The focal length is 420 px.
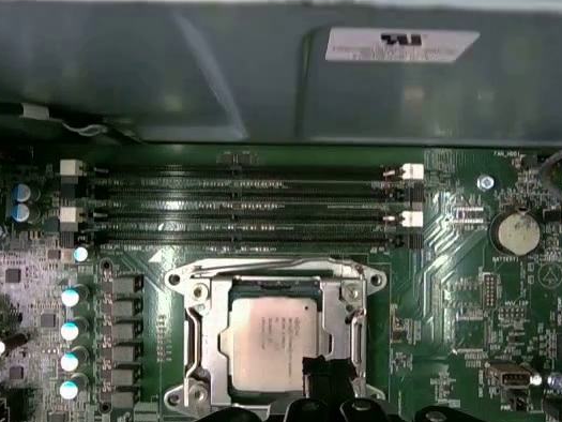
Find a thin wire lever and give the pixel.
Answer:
(269, 265)

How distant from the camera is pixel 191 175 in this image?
199 millimetres

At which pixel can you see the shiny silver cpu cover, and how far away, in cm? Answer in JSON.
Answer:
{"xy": [209, 325], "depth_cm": 19.3}

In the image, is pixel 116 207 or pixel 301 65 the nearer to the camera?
pixel 301 65

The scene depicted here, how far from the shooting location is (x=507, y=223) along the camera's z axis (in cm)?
19.1

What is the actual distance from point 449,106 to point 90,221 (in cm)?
15.4

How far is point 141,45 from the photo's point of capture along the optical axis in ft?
0.31

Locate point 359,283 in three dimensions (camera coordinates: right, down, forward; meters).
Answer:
(0.036, 0.033, 0.193)

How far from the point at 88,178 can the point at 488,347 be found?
201 mm

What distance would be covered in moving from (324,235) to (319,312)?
35 millimetres

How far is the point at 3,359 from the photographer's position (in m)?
0.20

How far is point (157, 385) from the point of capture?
199 millimetres

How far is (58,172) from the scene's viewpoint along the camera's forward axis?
0.661 feet

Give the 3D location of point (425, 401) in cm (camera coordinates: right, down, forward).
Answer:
(6.9, 9.0, 19.7)

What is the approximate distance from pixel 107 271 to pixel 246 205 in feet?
0.24

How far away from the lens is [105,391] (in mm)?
199

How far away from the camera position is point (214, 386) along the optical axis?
0.19 m

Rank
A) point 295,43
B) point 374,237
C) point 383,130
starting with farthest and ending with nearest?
point 374,237, point 383,130, point 295,43

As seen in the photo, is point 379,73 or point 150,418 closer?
point 379,73
